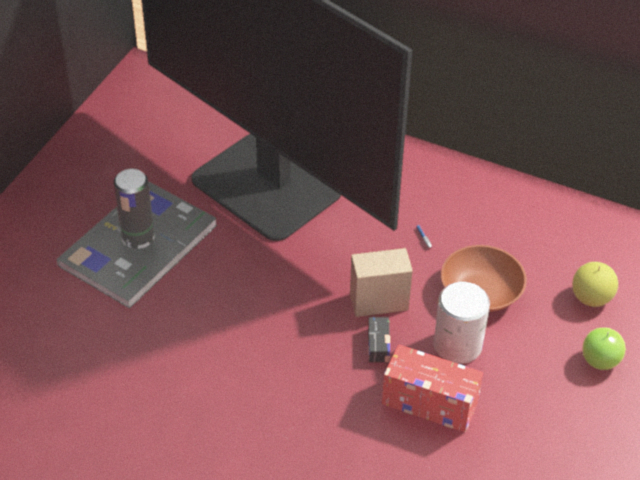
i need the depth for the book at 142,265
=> 2.06 meters
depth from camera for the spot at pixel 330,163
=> 2.02 meters
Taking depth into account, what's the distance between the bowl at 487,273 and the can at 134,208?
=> 0.57 meters
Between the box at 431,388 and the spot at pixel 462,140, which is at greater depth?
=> the spot at pixel 462,140
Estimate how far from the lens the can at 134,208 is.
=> 2.01 meters
